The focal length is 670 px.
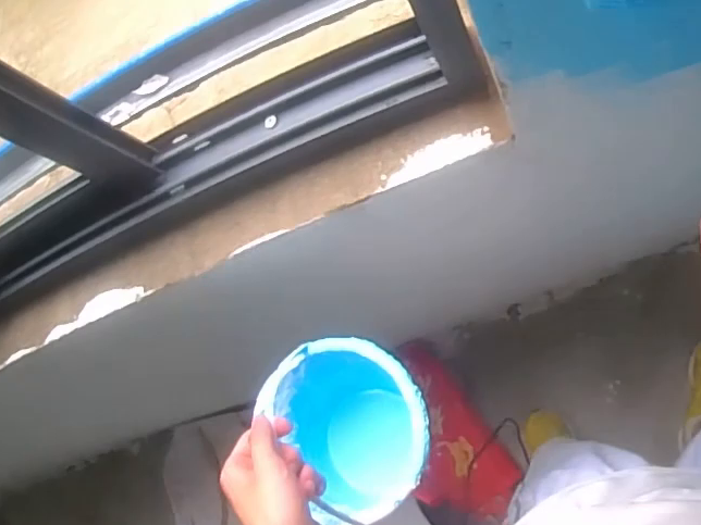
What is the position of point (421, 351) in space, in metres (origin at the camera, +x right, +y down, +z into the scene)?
(0.180, 0.227, 1.711)

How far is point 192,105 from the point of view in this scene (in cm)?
71.1

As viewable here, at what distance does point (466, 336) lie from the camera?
1.68 meters

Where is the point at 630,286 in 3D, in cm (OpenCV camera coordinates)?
(67.7, 6.1, 152.1)

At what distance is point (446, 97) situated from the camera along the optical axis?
1.883 feet

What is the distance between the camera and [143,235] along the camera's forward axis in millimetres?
680

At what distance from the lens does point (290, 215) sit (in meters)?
0.63

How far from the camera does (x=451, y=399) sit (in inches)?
64.18

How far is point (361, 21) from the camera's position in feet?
2.14

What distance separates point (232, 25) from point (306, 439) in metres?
0.45

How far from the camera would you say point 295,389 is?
688 mm

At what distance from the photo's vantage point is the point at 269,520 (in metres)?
0.45

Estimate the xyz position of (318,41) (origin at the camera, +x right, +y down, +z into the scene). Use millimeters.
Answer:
(-43, -220, 658)
